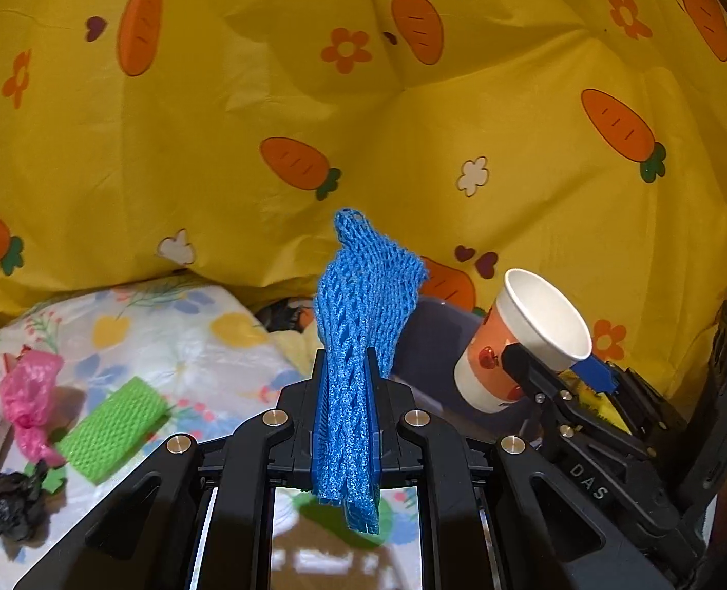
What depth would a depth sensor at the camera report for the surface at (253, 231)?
About 49.9 centimeters
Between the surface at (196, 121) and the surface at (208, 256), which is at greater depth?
The surface at (208, 256)
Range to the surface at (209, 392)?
About 28.9 centimeters
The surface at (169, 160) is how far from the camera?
About 30.9 centimeters
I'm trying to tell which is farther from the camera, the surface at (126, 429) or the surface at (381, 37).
The surface at (381, 37)
